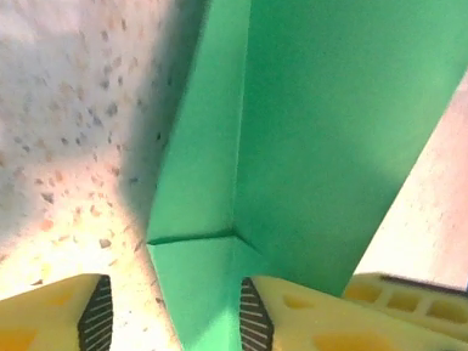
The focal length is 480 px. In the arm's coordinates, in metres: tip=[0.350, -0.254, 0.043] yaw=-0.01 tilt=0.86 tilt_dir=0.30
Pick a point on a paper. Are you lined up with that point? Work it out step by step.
Paper: pixel (342, 37)
Going straight down, the gripper lands at: (74, 242)
Error right in the image ≈ 0.061 m
Error up in the image ≈ 0.049 m
Image right, in the arm's axes = (cos(yaw), sin(yaw)) = (cos(-0.01), sin(-0.01)) = (1.000, -0.010)
Image up, in the arm's axes = (-sin(yaw), cos(yaw)) = (0.010, 1.000)
Move = error right × image right + error up × image up = 0.061 × (1.000, -0.010) + 0.049 × (0.010, 1.000) = (0.061, 0.048) m
Target = tip + move = (0.350, -0.254) + (0.061, 0.048) = (0.411, -0.206) m
Length of the move = √(0.061² + 0.048²) = 0.078 m
Lined up (within 0.02 m)? 0.078 ≥ 0.02, so no
